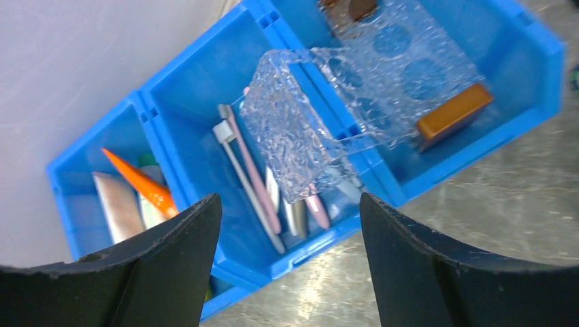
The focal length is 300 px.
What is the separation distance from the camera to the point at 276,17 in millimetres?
267

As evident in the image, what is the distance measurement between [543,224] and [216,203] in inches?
11.99

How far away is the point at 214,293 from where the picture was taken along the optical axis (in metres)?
0.362

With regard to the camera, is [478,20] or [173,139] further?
[173,139]

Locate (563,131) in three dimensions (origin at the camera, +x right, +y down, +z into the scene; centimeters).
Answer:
(25.7, -3.2, 27.9)

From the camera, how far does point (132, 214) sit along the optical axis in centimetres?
35.5

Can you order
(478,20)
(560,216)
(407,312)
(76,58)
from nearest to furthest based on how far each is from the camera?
(407,312) → (478,20) → (560,216) → (76,58)

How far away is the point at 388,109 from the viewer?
263 mm

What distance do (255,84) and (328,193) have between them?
0.505 ft

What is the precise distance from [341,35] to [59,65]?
30.4 cm

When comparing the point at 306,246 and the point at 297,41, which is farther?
the point at 306,246

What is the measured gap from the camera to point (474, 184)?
29.6 cm

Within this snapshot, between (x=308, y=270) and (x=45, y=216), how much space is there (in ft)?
1.069

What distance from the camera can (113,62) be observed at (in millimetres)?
367

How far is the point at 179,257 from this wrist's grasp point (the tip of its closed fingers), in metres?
0.067

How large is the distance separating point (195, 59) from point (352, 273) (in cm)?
28.0

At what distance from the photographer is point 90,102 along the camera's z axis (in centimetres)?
35.8

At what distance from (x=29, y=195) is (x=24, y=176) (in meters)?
0.026

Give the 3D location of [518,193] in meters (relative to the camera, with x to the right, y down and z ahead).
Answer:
(0.217, 0.028, 0.283)

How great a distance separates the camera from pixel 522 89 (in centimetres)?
24.0

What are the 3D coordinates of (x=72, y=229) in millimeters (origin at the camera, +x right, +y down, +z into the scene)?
(-236, 70, 311)

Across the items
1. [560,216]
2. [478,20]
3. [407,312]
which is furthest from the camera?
[560,216]

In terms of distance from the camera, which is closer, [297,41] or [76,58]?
[297,41]

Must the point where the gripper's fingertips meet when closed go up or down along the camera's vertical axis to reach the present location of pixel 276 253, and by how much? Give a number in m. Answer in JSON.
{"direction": "down", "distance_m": 0.081}

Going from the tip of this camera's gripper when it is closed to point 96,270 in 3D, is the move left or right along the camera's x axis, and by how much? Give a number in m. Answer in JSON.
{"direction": "left", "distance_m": 0.036}

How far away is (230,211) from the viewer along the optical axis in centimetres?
30.2

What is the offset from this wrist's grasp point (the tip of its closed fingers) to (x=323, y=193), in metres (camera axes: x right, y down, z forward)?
(0.036, 0.014, 0.188)
